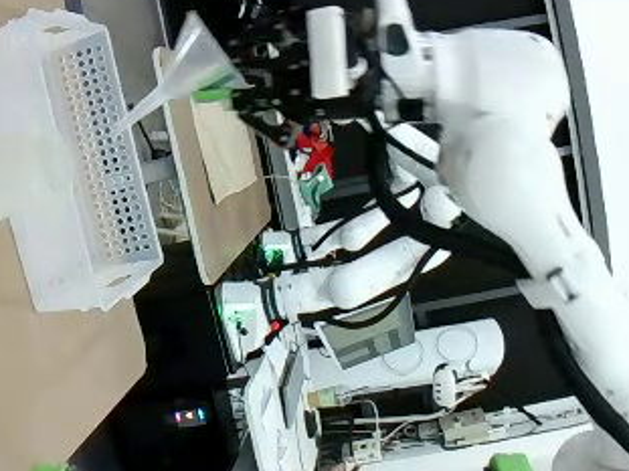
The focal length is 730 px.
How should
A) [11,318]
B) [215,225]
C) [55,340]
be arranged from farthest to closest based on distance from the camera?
[215,225] → [55,340] → [11,318]

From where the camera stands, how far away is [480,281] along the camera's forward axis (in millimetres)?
4633

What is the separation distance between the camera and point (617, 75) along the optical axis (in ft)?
13.571

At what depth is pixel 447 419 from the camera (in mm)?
4604

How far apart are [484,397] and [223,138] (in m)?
3.257

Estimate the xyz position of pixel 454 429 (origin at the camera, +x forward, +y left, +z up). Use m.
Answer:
(4.571, -0.911, -1.248)

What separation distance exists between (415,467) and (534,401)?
0.996 m

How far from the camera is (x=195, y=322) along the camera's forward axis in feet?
6.298

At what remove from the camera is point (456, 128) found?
2.171 feet

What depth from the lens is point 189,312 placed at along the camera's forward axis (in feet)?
6.320

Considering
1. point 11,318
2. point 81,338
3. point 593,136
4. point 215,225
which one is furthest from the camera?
point 593,136

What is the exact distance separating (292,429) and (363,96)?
5.931 ft

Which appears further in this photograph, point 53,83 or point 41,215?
point 53,83

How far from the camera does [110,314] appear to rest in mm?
837

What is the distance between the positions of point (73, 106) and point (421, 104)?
411 mm

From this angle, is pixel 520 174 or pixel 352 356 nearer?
pixel 520 174

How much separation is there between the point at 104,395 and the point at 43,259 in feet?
0.660

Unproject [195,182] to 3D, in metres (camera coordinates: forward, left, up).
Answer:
(1.795, 0.294, 0.132)

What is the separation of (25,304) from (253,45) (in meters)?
0.329

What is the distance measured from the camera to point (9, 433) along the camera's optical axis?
1.862ft

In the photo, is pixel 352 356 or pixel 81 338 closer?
pixel 81 338

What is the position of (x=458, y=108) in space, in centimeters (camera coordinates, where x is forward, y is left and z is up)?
(65.3, -13.1, 11.6)

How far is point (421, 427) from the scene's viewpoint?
4615 millimetres
